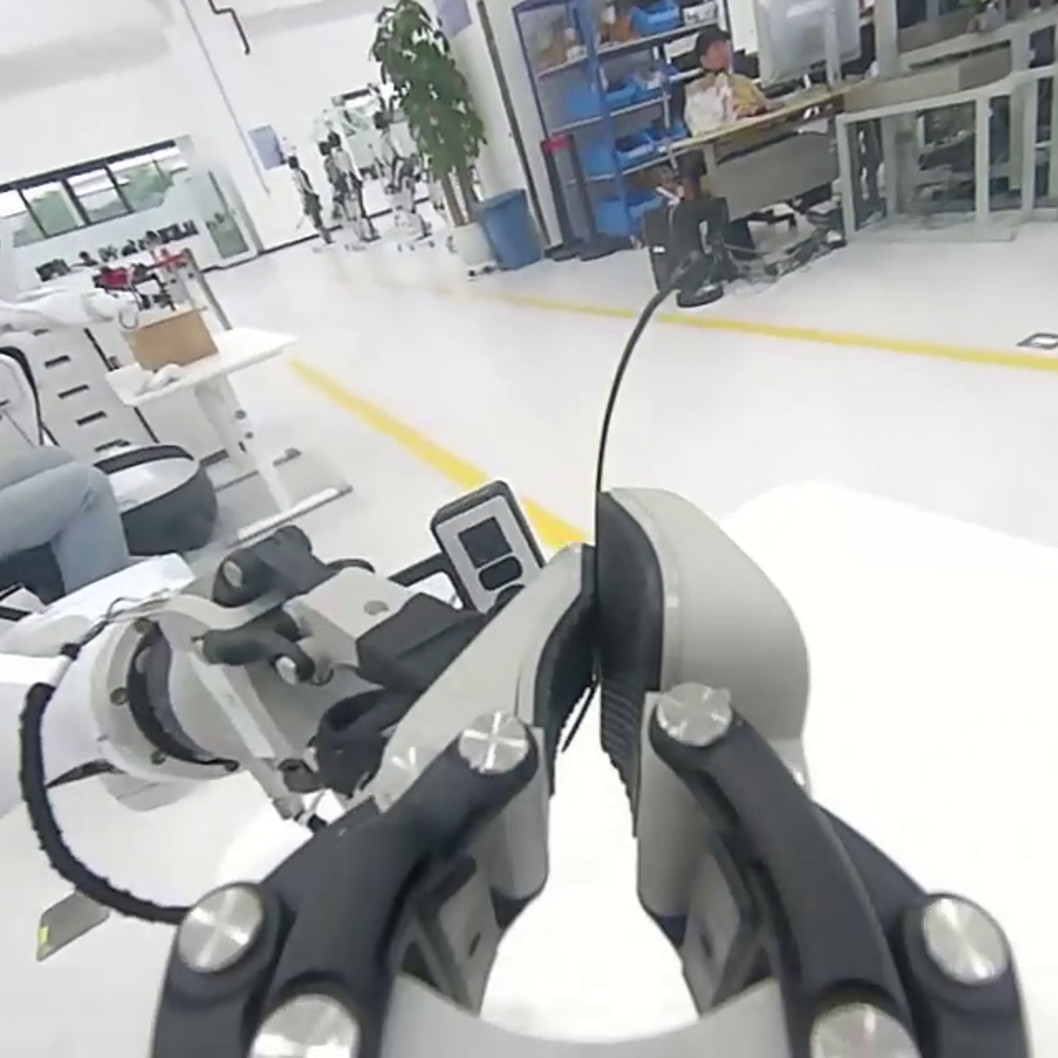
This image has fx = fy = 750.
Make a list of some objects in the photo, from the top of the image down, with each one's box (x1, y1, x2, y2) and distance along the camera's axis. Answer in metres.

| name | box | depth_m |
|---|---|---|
| blue trash bin | [477, 189, 541, 270] | 5.175 |
| cardboard box | [126, 310, 219, 369] | 2.635 |

